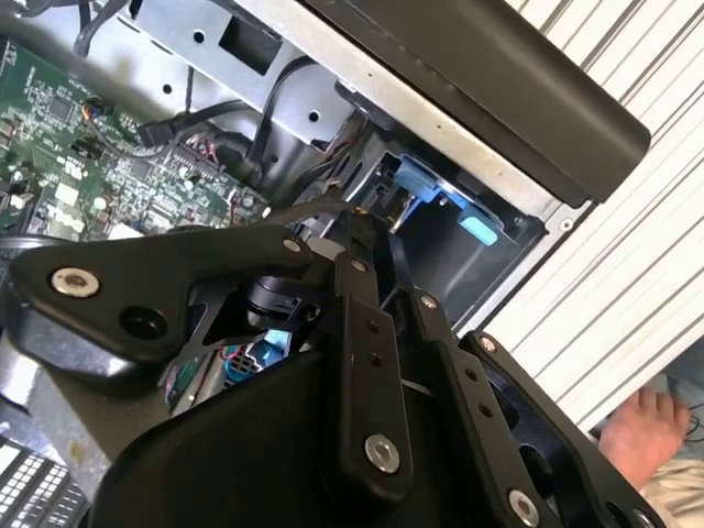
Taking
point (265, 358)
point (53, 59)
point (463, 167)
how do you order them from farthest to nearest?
point (53, 59)
point (265, 358)
point (463, 167)

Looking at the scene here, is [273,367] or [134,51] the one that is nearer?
[273,367]

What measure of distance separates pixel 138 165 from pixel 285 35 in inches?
8.06

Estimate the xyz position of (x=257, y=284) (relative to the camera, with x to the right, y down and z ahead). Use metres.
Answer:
(-0.022, 0.005, 0.101)

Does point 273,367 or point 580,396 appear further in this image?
point 580,396

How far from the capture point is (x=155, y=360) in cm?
6.4

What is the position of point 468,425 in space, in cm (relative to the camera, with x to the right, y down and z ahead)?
(2.1, 2.9, 7.7)

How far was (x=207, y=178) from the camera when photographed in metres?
0.299

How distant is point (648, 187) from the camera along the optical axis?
12.88 inches

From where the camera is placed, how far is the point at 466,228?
169mm

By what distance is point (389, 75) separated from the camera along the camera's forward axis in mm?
137

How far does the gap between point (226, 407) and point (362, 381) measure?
2.3 cm

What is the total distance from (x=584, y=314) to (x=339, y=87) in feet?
1.022

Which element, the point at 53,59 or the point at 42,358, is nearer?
the point at 42,358

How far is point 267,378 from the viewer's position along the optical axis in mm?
76

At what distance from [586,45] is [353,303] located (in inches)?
11.42

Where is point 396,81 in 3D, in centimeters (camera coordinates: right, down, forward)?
(1.5, -5.8, 13.8)

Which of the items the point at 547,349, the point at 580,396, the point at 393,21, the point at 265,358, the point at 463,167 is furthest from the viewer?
the point at 580,396

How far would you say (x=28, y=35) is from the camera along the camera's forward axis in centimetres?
27.0

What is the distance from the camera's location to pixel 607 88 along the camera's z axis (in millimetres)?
299

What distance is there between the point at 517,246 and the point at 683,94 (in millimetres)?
233

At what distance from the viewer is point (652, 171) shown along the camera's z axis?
1.056 ft

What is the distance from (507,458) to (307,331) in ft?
0.181
